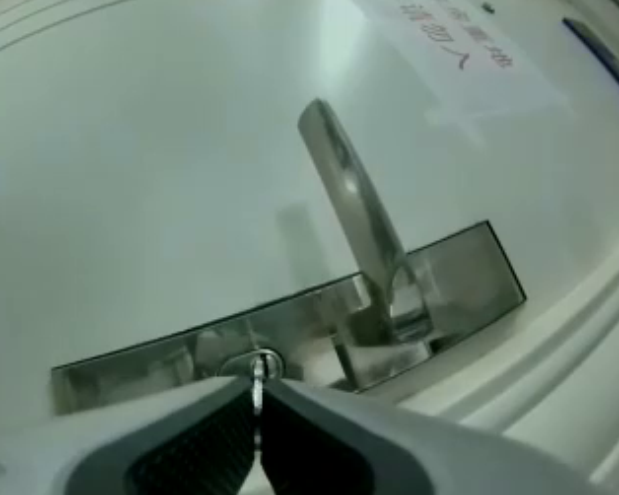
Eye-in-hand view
the surface at x=377, y=2–the plate at pixel x=466, y=275 distance ... 365 mm
the handle at pixel x=353, y=196-to-plate at pixel x=466, y=275 depth gap ... 60 mm
camera depth of the surface at x=442, y=241 ... 214 mm
closest between the surface at x=377, y=2 and the surface at x=184, y=261 ... the surface at x=184, y=261
farthest of the surface at x=146, y=208 and the surface at x=46, y=64 ... the surface at x=46, y=64
